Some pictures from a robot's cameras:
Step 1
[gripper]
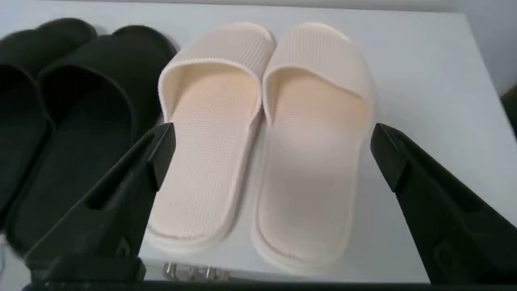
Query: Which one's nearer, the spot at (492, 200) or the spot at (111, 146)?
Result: spot at (492, 200)
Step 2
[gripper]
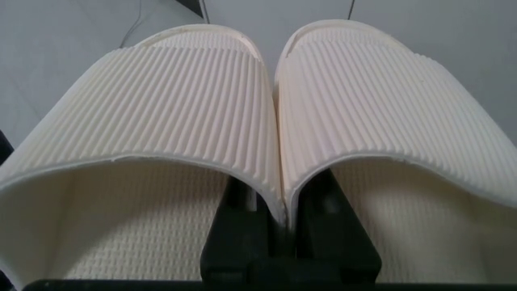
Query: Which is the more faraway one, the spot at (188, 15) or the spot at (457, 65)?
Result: spot at (188, 15)
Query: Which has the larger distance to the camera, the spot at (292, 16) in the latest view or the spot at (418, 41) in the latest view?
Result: spot at (292, 16) in the latest view
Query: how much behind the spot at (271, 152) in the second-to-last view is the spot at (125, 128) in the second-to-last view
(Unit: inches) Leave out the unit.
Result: 2.0
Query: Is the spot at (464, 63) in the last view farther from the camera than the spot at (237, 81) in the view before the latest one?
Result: yep
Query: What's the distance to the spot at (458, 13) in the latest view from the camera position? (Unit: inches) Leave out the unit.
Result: 13.9
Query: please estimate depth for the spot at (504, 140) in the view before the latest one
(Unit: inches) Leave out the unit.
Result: 10.7
